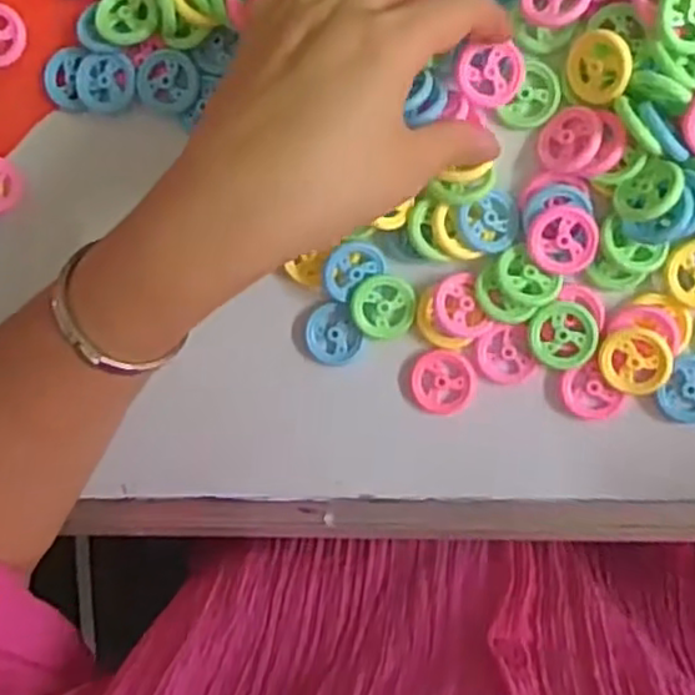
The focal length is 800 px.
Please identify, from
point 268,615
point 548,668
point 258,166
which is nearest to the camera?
point 258,166

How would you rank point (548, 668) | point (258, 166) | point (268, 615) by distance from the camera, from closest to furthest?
point (258, 166) → point (548, 668) → point (268, 615)

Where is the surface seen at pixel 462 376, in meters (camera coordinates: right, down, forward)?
(0.052, 0.013, 0.365)

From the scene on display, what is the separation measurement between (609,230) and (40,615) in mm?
295

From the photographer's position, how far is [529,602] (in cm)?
36.0

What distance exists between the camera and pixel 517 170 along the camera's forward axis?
1.151ft

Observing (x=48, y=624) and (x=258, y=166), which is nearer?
(x=258, y=166)

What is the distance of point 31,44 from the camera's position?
38.7 cm

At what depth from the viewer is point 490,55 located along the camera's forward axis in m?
0.34

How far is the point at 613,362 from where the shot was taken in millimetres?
345

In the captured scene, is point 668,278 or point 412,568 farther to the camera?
point 412,568

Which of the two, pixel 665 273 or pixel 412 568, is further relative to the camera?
pixel 412 568

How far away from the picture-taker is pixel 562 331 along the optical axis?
34.7cm

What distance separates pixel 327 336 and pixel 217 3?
155mm

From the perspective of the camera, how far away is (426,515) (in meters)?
0.38

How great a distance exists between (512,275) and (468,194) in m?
0.04

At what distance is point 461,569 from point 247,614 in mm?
99

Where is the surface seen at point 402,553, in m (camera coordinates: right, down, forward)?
(0.027, 0.098, 0.390)

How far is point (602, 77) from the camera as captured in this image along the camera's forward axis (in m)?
0.33

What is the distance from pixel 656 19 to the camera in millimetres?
306

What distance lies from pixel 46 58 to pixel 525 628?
0.34 m

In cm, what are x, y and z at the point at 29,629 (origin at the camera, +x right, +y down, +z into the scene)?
(-13.3, 11.8, 35.0)

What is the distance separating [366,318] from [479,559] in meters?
0.13
